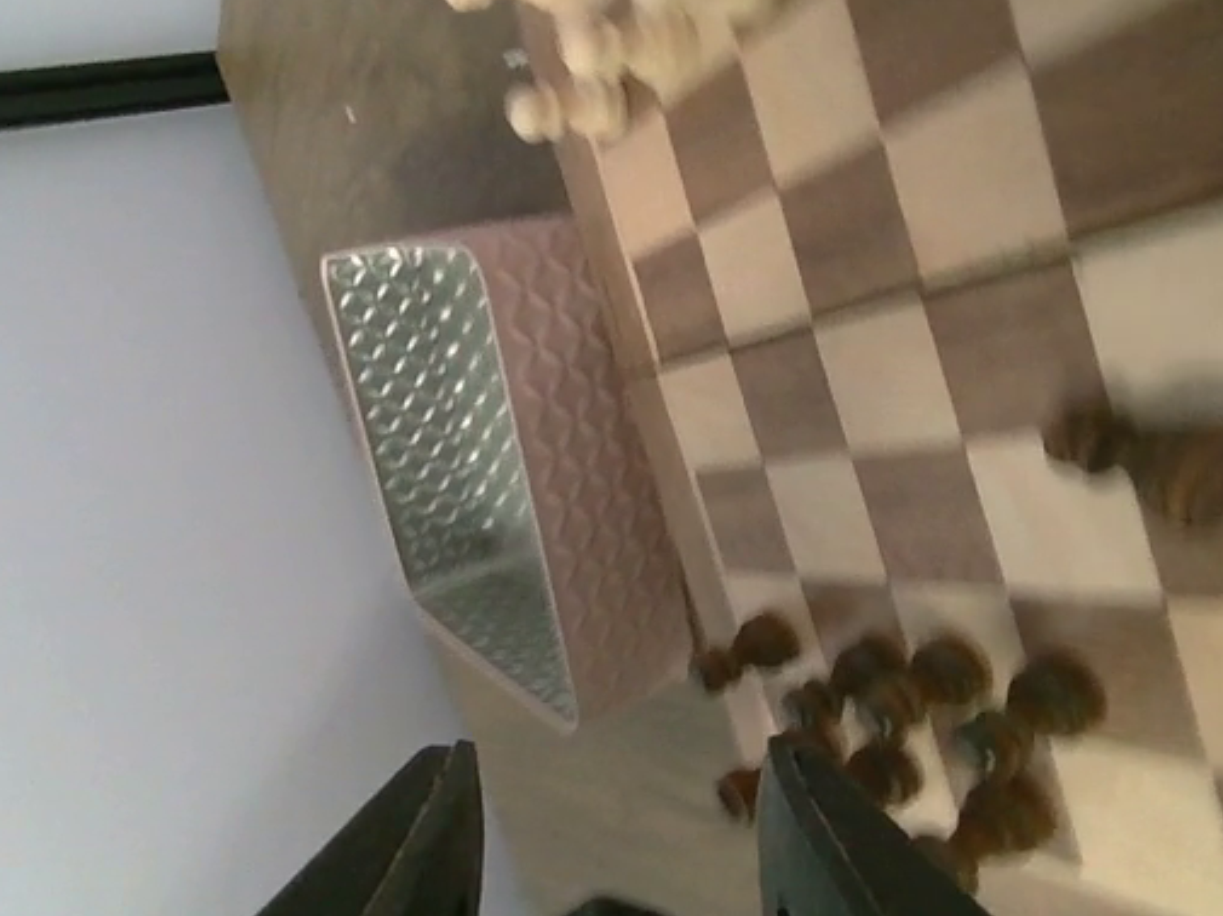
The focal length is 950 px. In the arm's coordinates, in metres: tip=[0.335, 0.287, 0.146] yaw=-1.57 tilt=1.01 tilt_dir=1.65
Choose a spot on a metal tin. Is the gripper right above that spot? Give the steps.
Metal tin: pixel (487, 461)
Going straight down, the gripper lands at: (1199, 513)
Offset right in the image ≈ -0.317 m
Offset up in the image ≈ -0.147 m (measured parallel to the ground, though from here the point appears above the landing spot)
Image right, in the arm's axes = (cos(yaw), sin(yaw)) = (cos(-1.57), sin(-1.57)) = (0.001, -1.000)
Image up, in the arm's axes = (-sin(yaw), cos(yaw)) = (1.000, 0.001)
Move = offset right · image right + offset up · image up = -0.317 · (0.001, -1.000) + (-0.147) · (1.000, 0.001) = (-0.147, 0.317) m
Target = tip + move = (0.335, 0.287) + (-0.147, 0.317) = (0.188, 0.604) m
Length of the move = √((-0.147)² + 0.317²) = 0.349 m
Lined up (within 0.02 m)? 0.349 ≥ 0.02, so no
